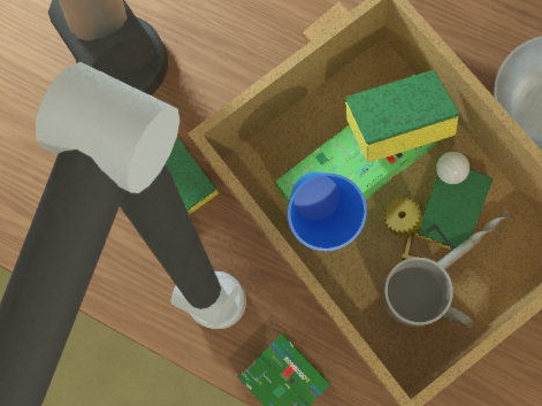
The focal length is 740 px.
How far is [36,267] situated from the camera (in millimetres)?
401

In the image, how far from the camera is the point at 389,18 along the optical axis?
0.924m

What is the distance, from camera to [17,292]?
40.3 centimetres

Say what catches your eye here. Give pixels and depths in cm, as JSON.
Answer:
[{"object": "gear", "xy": [404, 212], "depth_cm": 89.8}]

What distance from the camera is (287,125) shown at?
0.974 meters

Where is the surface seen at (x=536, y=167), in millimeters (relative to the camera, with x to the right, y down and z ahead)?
(301, -40, 826)

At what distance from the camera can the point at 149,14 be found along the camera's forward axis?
3.379 feet

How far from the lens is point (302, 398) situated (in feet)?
2.875

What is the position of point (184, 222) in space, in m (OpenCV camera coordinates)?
(-0.065, 0.015, 0.560)

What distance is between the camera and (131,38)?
873 millimetres

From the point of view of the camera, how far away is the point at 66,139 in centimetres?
39.8
